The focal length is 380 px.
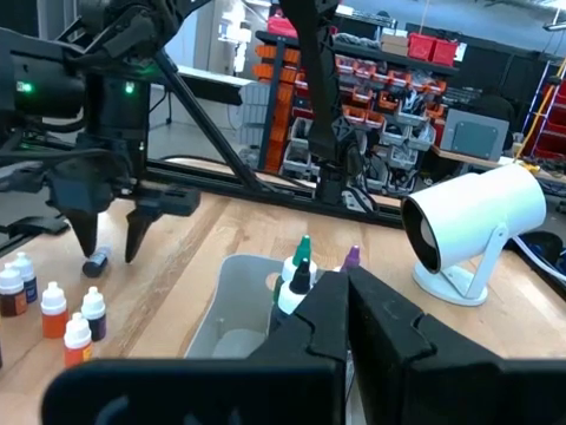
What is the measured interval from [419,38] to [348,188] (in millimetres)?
1683

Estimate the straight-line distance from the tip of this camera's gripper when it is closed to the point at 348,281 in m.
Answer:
0.016

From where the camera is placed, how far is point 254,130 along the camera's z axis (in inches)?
102.77

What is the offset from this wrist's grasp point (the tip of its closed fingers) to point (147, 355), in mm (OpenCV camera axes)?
(-131, 102, 219)

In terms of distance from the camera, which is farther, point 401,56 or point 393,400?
point 401,56

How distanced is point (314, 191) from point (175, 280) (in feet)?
1.216

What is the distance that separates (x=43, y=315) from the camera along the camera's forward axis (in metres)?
0.324

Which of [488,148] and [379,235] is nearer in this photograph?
[379,235]

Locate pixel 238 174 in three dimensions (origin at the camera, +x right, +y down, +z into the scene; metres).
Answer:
(-0.077, -0.068, 0.684)

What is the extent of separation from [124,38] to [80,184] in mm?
133

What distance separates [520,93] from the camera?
355.4 cm

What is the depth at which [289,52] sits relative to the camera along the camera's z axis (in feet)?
7.762

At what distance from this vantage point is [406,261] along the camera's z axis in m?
0.573

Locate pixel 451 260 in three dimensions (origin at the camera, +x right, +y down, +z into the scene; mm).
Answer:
(204, 58, 447)

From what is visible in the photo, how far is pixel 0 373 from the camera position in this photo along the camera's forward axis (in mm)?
292

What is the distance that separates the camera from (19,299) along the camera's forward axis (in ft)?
1.129

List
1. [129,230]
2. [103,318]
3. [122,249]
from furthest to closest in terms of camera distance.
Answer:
[122,249], [129,230], [103,318]

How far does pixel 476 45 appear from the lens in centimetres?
354.0

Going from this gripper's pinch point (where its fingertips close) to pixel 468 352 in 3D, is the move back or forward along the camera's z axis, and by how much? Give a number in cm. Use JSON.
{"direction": "back", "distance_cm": 5.1}

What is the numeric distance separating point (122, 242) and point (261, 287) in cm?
22.7

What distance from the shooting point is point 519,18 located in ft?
13.356

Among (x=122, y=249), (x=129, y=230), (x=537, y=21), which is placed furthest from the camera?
(x=537, y=21)

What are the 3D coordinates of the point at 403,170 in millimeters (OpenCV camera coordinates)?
(711, -245, 2191)

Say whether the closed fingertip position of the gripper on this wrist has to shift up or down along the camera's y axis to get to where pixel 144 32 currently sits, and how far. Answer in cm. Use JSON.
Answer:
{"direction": "up", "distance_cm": 17.9}

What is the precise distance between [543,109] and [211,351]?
3.964 m

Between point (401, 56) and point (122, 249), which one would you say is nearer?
point (122, 249)

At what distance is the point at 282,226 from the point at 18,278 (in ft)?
1.185
